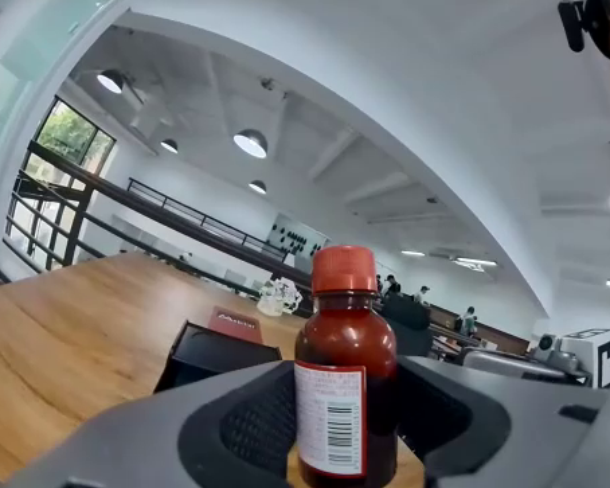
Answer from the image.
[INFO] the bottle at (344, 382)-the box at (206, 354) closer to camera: bottle
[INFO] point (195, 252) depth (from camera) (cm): 564.2
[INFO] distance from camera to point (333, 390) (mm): 64
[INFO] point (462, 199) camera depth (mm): 1486
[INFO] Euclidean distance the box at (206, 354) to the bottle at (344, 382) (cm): 42.0
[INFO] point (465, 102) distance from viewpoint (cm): 150.1
